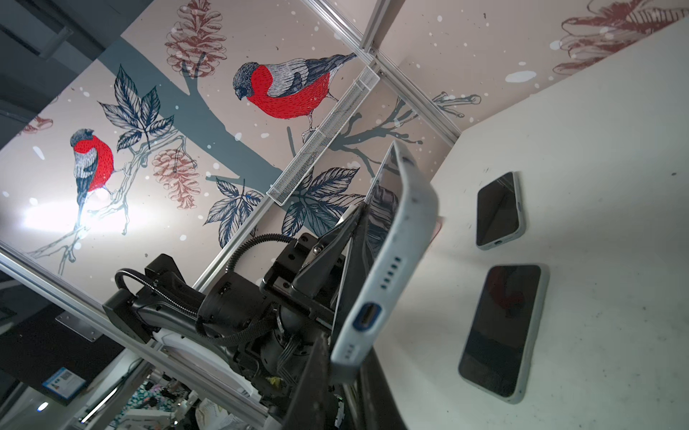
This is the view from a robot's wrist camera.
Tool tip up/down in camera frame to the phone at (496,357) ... down
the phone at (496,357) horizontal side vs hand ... right
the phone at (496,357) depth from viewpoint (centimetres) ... 27
